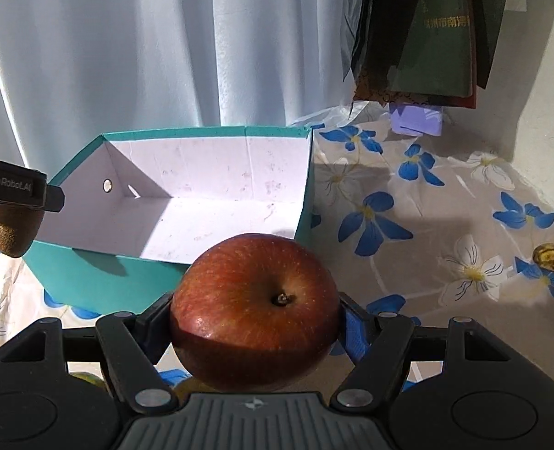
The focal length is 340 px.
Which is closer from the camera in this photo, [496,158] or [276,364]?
[276,364]

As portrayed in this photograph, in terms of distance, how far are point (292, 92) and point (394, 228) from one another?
309 mm

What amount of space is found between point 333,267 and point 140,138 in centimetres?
28.5

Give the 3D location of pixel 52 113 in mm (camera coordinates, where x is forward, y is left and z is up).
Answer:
(418, 338, 168)

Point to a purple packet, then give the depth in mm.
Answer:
[417,121], 420 mm

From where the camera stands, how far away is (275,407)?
5.5 centimetres

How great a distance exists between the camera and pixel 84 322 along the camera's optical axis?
1.037 ft

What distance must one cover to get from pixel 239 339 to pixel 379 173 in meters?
0.423

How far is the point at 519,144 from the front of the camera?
440mm

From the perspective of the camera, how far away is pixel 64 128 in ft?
1.458

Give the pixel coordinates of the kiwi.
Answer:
(15, 228)

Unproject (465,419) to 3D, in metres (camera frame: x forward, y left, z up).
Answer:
(0.047, -0.034, -0.035)

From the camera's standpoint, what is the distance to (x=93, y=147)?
399 mm

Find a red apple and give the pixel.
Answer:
(255,311)

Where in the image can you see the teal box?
(98, 279)

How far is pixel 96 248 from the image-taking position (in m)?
0.400

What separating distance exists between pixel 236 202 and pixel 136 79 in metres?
0.255

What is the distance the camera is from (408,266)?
34.9 centimetres

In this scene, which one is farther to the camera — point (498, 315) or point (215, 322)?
point (498, 315)

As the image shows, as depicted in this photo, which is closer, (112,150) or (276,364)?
(276,364)

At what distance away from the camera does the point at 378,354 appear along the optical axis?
0.074 metres
